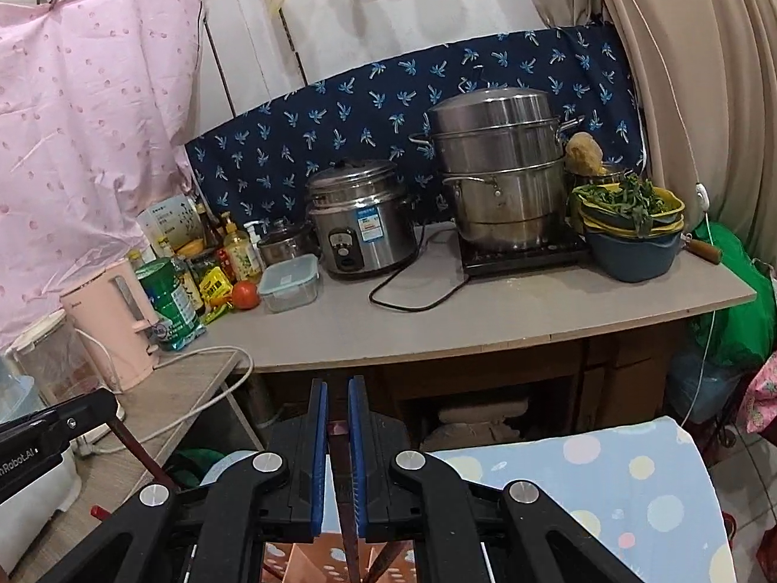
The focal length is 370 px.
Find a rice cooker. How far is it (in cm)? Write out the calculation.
Location: (358, 202)
Endpoints: (315, 230), (410, 203)
Apparent size = √((410 − 315)² + (230 − 203)²) = 99 px
Physical size ≈ 23.7 cm
Distance from the camera = focal length × physical size ÷ apparent size = 370 × 23.7 ÷ 99 = 88.6 cm
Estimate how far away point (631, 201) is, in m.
0.46
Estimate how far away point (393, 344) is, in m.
0.61
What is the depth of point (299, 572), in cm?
22.9
